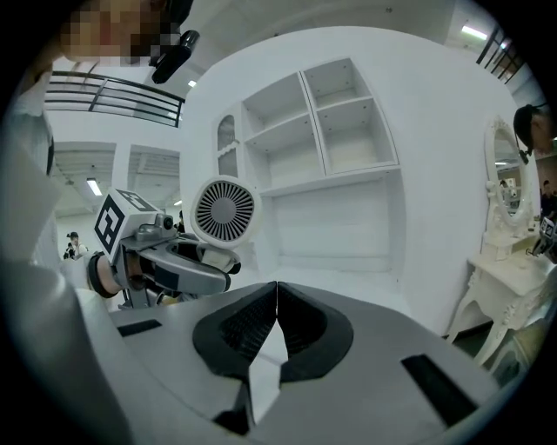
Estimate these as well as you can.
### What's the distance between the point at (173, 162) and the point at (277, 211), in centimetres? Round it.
Around 282 centimetres, point to point.

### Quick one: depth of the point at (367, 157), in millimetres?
I'd say 603 millimetres.

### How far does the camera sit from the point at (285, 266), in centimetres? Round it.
Its depth is about 90 centimetres.

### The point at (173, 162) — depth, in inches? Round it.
87 inches.

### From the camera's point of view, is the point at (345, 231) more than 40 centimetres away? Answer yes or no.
yes

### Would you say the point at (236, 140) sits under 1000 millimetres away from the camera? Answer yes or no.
yes

